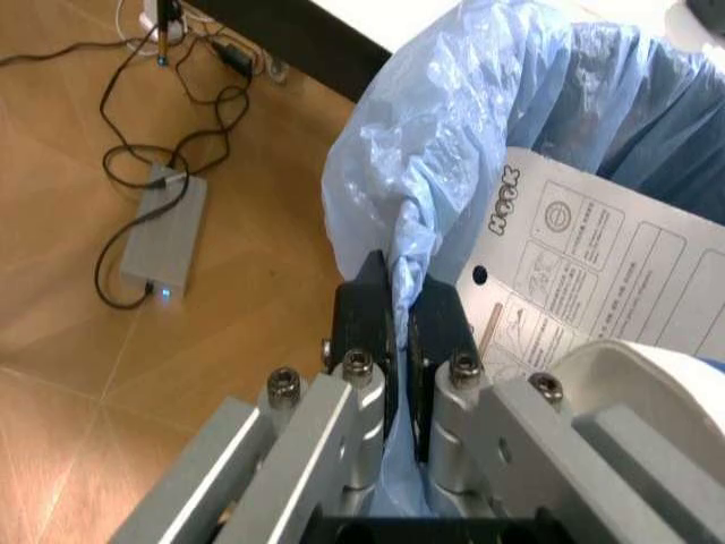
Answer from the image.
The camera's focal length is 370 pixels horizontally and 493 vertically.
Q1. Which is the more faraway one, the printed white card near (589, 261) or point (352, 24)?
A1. Point (352, 24) is the farther one.

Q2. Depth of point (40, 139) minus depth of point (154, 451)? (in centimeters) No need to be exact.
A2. 15 centimetres behind.

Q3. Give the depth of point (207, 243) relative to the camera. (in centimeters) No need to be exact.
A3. 98 centimetres from the camera.

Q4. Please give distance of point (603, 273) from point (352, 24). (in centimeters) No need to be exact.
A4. That's roughly 16 centimetres.

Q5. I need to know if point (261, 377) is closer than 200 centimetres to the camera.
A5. yes

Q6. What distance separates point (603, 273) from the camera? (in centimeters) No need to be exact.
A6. It's about 16 centimetres away.

